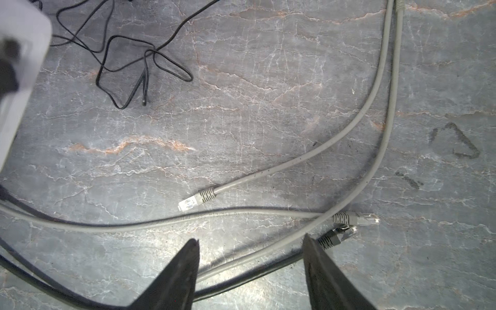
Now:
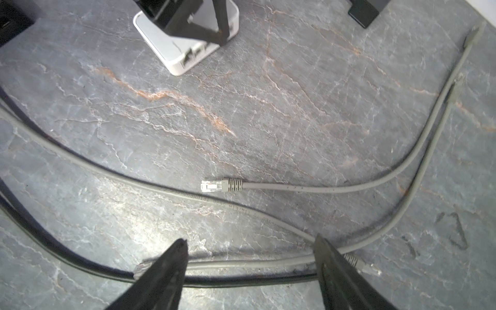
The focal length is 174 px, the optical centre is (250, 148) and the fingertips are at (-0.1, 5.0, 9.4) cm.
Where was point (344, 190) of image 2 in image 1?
[314, 153]
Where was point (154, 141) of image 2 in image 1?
[131, 186]
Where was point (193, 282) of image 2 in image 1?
[202, 294]
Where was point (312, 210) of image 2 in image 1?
[290, 186]
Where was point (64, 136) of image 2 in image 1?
[65, 212]
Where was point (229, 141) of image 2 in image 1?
[192, 157]
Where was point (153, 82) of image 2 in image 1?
[114, 137]
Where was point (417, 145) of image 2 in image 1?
[379, 72]
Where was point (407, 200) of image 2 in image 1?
[385, 134]
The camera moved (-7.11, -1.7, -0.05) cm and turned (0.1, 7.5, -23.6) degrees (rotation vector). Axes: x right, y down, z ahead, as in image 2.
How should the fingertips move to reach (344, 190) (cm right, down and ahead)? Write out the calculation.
In image 1: (314, 153)
Lens distortion: small
Without the rotation = (314, 153) rotated by (-0.1, -7.5, 23.6) degrees = (283, 173)
Disparity in x = 283 − 344 = -61 px
Pixels from centre = 283 − 250 = 33 px
Depth = (focal length × move right − pixels from centre × move ahead) / disparity = (174 × (-7.11) − 33 × (-0.05)) / (-61) = (-1237.14 − (-1.65)) / (-61) = -1235.49 / (-61) = 20.3 cm
Right of the camera ≈ 11.0 cm
Down from the camera ≈ 4.6 cm
Offset = (right, down, depth) − fingertips = (11.0, 4.6, 20.3) − (-0.1, 5.0, 9.4) = (11.1, -0.4, 10.9) cm
Between the fingers? no
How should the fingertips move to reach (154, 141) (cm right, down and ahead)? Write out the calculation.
In image 1: (131, 186)
Lens distortion: small
Without the rotation = (131, 186) rotated by (-0.1, -7.5, 23.6) degrees = (88, 129)
Disparity in x = 88 − 154 = -66 px
Pixels from centre = 88 − 250 = -162 px
Depth = (focal length × move right − pixels from centre × move ahead) / disparity = (174 × (-7.11) − (-162) × (-0.05)) / (-66) = (-1237.14 − 8.1) / (-66) = -1245.24 / (-66) = 18.9 cm
Right of the camera = (x − centre x) × depth / focal length = (154 − 250) × 18.9 / 174 = -10.4 cm
Down from the camera = (y − centre y) × depth / focal length = (141 − 148) × 18.9 / 174 = -0.8 cm
Offset = (right, down, depth) − fingertips = (-10.4, -0.8, 18.9) − (-0.1, 5.0, 9.4) = (-10.3, -5.8, 9.5) cm
Between the fingers? no
